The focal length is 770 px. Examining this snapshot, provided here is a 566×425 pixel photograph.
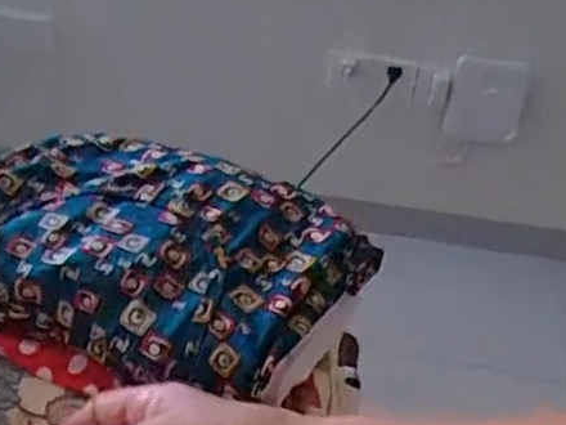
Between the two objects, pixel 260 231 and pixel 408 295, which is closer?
pixel 260 231

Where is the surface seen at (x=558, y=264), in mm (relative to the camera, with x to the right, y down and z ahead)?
(578, 109, 1632)

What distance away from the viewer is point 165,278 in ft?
1.505

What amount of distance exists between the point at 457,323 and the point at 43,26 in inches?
41.52

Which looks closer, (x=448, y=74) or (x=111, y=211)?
(x=111, y=211)

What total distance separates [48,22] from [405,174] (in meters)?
0.783

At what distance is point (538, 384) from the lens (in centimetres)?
157.6

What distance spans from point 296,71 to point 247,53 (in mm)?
99

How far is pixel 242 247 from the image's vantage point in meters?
0.482

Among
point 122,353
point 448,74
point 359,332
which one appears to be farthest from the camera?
point 359,332

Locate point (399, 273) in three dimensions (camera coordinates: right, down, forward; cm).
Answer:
(23.6, 12.4, 156.8)

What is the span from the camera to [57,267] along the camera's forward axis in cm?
46.0

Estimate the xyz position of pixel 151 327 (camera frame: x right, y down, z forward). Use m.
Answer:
(-0.076, 0.066, 0.443)

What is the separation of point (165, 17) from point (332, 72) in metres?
0.329

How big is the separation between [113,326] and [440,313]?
1255 mm

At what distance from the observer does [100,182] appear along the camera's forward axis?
20.60 inches

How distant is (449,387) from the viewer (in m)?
1.554

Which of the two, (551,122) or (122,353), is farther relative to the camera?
(551,122)

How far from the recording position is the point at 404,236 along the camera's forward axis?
62.86 inches

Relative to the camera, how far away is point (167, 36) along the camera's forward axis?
150.8 centimetres

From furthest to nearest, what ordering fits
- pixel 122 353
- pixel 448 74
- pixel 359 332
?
pixel 359 332
pixel 448 74
pixel 122 353

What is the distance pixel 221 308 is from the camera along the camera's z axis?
44.8cm

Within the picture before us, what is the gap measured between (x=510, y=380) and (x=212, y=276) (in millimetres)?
1230
